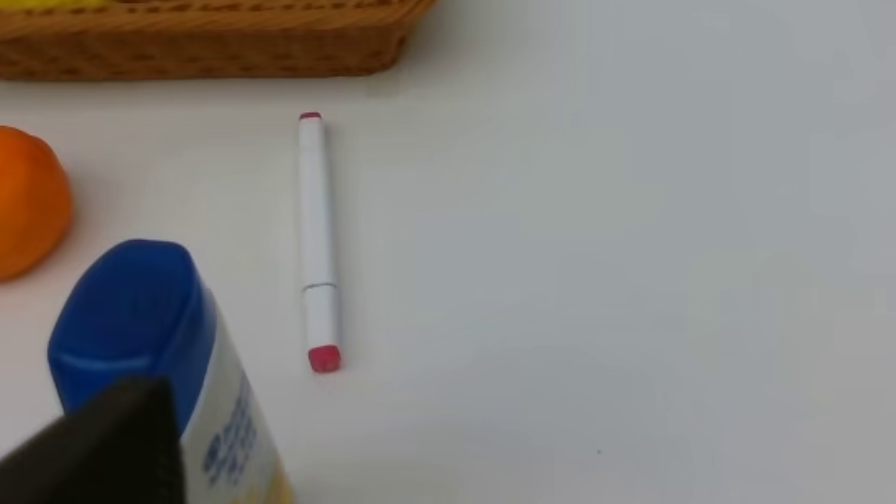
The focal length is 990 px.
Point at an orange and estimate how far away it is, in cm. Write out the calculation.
Position in the image: (36, 206)
Edges: (35, 137), (35, 265)
Apparent size = 265 - 137 = 128 px
True size ≈ 5.7 cm
Distance = focal length * true size / apparent size = 990 * 5.7 / 128 = 44.1 cm
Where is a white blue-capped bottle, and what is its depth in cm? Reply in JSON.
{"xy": [141, 313], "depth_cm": 25.2}
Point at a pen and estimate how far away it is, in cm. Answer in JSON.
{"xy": [315, 190], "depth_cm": 47.4}
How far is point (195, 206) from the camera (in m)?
0.481
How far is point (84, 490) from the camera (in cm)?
9.6
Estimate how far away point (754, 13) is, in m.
0.587
